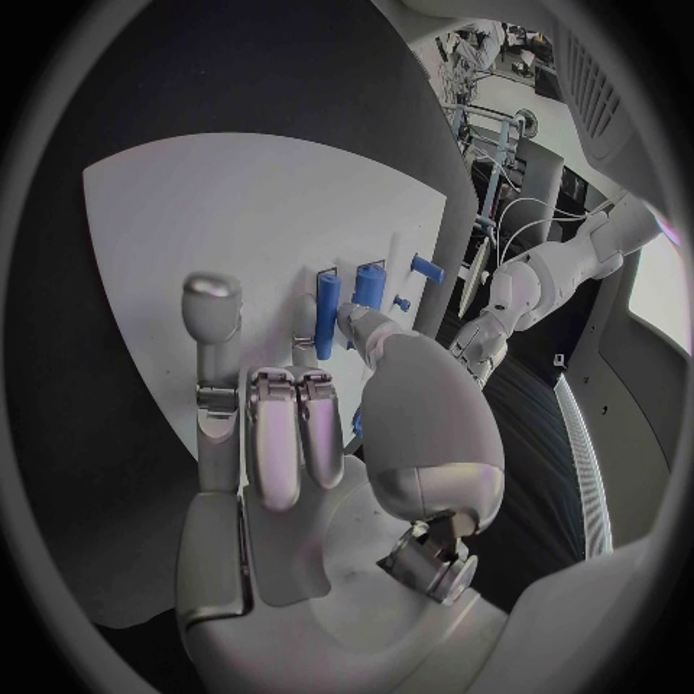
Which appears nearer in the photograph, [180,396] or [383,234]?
[180,396]

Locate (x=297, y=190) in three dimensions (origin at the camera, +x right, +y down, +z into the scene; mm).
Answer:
(-26, -72, 98)

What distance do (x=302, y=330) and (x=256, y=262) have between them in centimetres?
4.9

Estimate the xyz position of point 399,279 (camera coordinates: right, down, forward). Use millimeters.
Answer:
(74, -67, 236)

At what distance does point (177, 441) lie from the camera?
0.098 m

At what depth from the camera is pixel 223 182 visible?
0.224 ft

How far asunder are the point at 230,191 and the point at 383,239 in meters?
0.145

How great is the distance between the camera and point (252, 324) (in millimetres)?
113

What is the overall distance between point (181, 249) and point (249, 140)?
2.05 inches

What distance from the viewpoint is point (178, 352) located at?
8.2 centimetres

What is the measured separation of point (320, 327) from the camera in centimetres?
13.4

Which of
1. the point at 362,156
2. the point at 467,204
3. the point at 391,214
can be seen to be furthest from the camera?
the point at 467,204

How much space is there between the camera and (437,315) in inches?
22.09

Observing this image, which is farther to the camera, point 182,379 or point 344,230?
point 344,230

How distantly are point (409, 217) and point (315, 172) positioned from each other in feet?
0.469

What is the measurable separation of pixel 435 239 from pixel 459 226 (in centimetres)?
20.0

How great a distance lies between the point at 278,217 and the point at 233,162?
0.116 ft

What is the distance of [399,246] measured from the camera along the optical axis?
0.207m

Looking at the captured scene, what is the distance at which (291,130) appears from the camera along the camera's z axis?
0.082m

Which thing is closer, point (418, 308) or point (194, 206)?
point (194, 206)

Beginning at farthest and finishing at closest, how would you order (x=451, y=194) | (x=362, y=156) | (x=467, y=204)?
1. (x=467, y=204)
2. (x=451, y=194)
3. (x=362, y=156)

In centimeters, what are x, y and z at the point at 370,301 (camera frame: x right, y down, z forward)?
(2.4, -2.9, 15.6)

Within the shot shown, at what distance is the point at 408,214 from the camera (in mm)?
198
